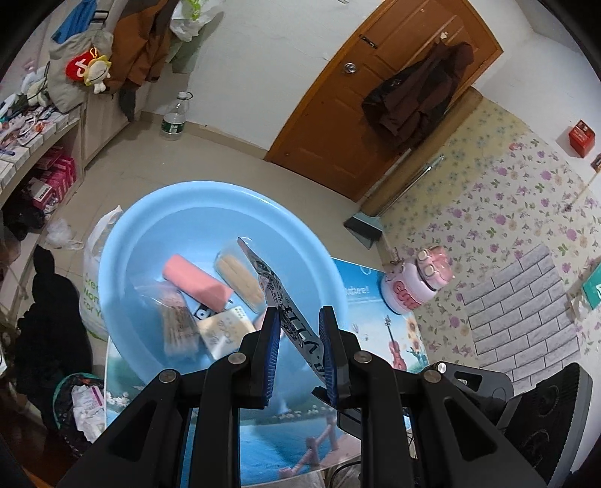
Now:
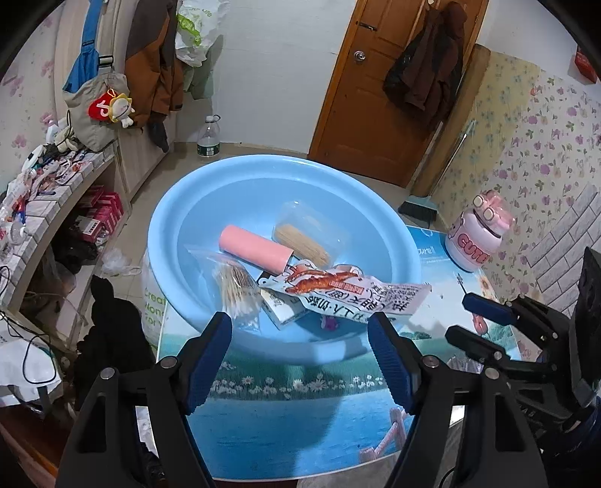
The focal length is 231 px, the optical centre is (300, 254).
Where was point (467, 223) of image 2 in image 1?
[406, 272]
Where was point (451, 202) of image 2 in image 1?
[399, 226]
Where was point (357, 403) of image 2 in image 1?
[278, 431]
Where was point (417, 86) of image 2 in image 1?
[396, 111]
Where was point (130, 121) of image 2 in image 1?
[103, 87]
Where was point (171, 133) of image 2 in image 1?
[140, 102]
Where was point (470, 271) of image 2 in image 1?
[399, 314]
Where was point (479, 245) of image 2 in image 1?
[413, 295]
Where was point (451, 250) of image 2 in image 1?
[385, 292]
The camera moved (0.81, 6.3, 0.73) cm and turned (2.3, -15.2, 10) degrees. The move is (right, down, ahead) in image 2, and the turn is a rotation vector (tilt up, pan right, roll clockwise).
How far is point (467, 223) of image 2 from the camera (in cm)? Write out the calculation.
In image 1: (406, 272)
Lens distortion: too large to triangulate
Depth by eye ≈ 34.5 cm
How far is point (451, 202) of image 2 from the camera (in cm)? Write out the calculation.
In image 1: (399, 226)
Lens distortion: too large to triangulate
Depth by eye ≈ 136.8 cm
